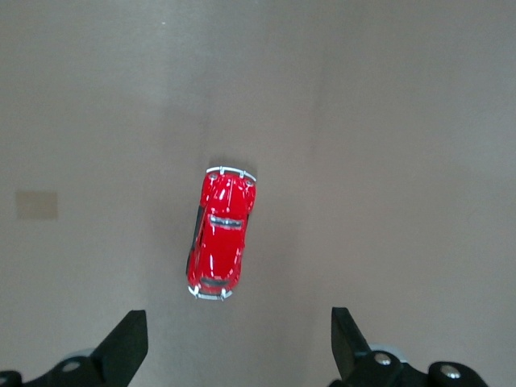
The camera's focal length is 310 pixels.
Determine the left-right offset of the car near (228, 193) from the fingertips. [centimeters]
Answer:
Left by 1.6 cm.
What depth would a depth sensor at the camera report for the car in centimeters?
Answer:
~25.2 cm.
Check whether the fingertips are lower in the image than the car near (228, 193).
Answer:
Yes.
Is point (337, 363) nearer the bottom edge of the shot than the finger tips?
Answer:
Yes.
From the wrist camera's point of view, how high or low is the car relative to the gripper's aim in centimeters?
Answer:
Up by 5.7 cm.
